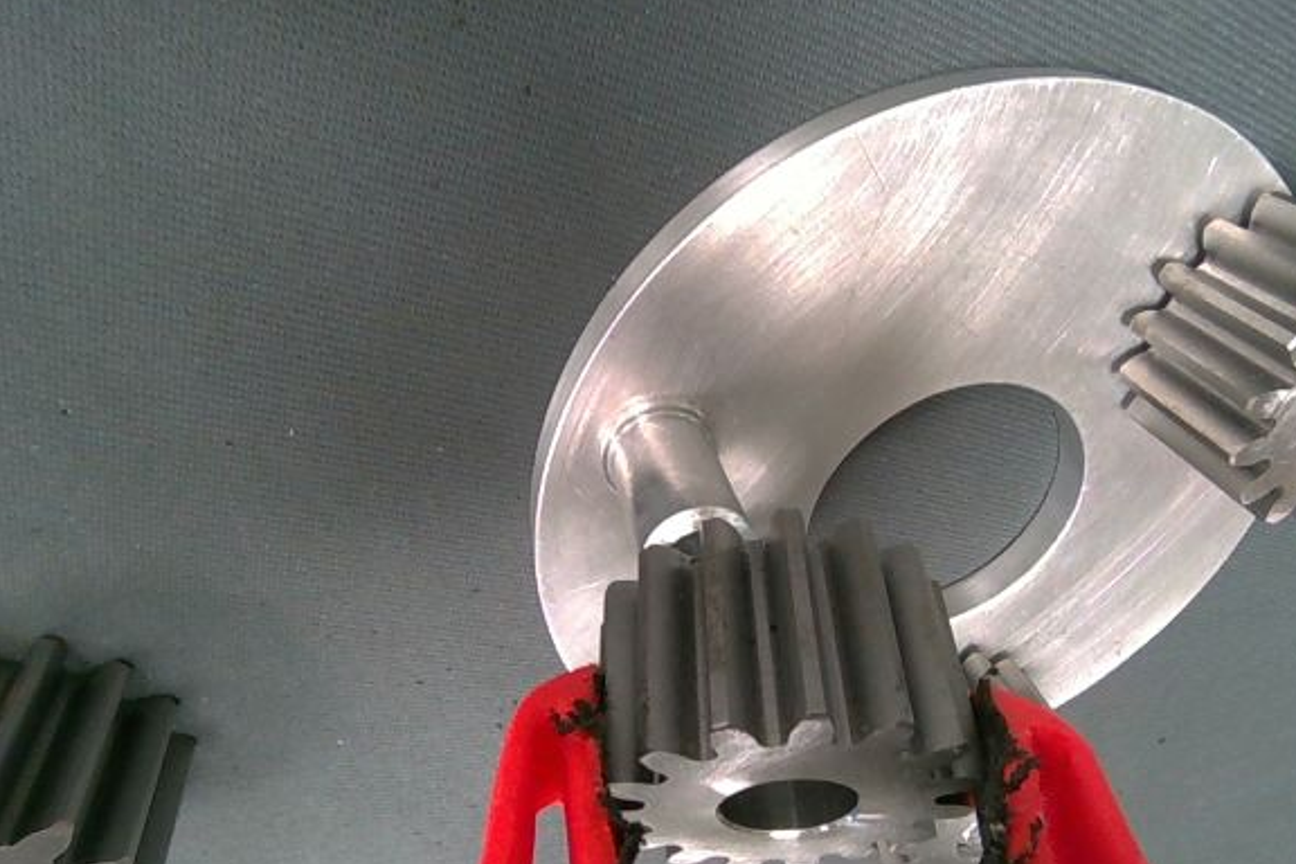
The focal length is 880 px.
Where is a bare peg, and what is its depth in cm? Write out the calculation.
Position in the image: (669, 460)
Edges: (619, 494), (717, 454)
Size in the image = √((717 - 619)² + (494 - 454)²) = 106 px
True size ≈ 1.5 cm
Depth = focal length · true size / size in the image = 880 · 1.5 / 106 = 12.5 cm
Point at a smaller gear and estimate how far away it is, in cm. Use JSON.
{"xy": [779, 696], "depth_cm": 8.2}
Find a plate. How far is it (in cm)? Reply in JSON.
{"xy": [905, 237], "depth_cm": 11.7}
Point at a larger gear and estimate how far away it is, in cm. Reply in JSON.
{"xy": [52, 820], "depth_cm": 11.1}
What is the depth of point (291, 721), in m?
0.150
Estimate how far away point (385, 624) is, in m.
0.143
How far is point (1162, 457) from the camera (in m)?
0.153
